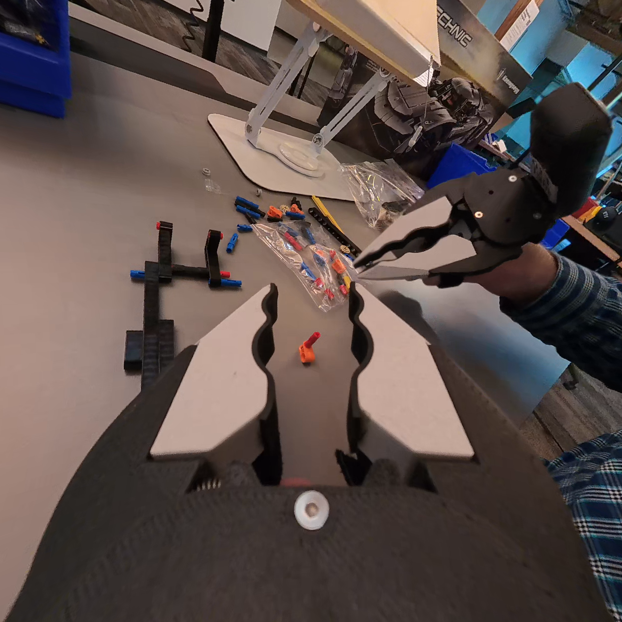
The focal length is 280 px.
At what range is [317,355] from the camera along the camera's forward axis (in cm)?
21.4

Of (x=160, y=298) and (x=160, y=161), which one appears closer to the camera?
(x=160, y=298)

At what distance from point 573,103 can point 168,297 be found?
26.9 cm

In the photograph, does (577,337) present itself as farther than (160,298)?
Yes

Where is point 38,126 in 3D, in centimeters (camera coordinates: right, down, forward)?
(-22.1, -14.9, 23.1)

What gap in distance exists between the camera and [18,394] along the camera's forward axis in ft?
0.407

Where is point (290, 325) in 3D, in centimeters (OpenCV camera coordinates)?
(-1.6, 1.2, 22.1)

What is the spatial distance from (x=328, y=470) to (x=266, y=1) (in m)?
5.177

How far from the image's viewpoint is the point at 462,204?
251 mm

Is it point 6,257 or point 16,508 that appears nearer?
point 16,508

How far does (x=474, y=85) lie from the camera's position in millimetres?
583

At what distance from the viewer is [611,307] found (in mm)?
268

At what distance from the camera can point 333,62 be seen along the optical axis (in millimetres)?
4311

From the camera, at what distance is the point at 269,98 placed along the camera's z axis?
0.333m

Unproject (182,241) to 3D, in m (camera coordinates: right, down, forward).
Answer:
(-0.103, -0.055, 0.225)

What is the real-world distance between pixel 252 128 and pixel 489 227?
1.005 feet

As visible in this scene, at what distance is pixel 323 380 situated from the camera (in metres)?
0.202

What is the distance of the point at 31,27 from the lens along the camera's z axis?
221 mm

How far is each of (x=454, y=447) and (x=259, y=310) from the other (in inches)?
3.05

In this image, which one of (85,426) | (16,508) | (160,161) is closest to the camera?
(16,508)

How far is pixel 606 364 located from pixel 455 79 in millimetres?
582

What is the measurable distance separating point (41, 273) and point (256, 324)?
0.148 metres

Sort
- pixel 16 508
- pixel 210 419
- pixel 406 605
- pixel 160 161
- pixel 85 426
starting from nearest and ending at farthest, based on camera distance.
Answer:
pixel 406 605
pixel 210 419
pixel 16 508
pixel 85 426
pixel 160 161
